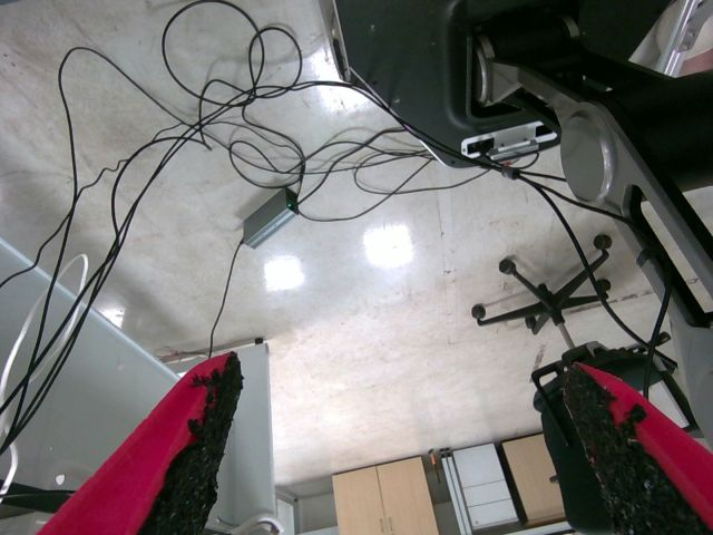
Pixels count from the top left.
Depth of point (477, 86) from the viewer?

80 cm

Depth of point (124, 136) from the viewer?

114 cm

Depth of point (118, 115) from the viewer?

109 cm

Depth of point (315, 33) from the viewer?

101 cm

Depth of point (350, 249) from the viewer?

165 cm

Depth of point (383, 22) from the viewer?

75 cm

